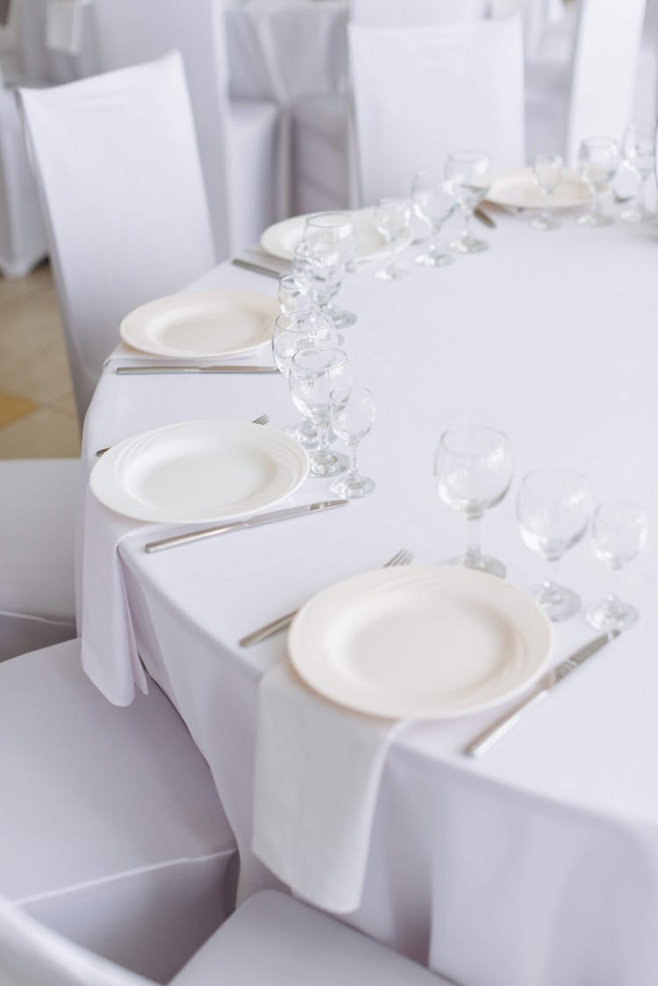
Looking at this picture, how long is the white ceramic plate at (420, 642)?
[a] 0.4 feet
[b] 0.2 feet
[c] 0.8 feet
c
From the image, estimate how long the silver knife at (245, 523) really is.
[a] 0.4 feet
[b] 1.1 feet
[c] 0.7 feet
c
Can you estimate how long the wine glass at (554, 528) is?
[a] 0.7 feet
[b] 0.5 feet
b
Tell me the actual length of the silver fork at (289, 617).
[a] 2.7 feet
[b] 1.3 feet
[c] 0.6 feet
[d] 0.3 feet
c
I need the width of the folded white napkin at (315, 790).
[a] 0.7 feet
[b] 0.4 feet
b
